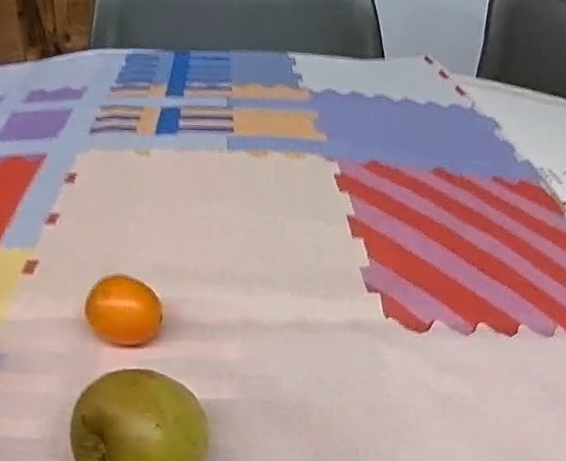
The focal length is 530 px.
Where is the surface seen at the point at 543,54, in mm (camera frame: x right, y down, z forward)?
(440, -303, 779)

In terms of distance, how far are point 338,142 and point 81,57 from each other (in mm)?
344

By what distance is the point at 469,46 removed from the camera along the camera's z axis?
1131mm

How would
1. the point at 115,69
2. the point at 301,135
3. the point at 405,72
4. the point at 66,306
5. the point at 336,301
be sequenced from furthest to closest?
the point at 405,72, the point at 115,69, the point at 301,135, the point at 336,301, the point at 66,306

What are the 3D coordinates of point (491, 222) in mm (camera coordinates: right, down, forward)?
(150, -11, 364)

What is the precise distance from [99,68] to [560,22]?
2.380 ft

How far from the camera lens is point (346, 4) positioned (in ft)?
2.161

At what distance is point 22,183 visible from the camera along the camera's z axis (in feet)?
1.133

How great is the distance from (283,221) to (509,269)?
5.81 inches

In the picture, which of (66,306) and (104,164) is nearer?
(66,306)

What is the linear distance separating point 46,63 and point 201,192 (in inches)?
14.13

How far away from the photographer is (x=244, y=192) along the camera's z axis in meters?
0.353

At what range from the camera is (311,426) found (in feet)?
0.696

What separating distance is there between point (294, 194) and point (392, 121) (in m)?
0.175

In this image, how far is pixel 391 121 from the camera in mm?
483

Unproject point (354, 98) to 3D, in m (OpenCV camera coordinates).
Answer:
(0.074, -0.131, 0.522)

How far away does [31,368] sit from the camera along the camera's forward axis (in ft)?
0.709

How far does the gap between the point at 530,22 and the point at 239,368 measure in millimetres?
810

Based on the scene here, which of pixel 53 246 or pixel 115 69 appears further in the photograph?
pixel 115 69

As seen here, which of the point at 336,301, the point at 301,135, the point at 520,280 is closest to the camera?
the point at 336,301

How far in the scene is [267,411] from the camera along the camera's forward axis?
0.215 metres

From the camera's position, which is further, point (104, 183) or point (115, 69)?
point (115, 69)

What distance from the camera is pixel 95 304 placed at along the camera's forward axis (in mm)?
224
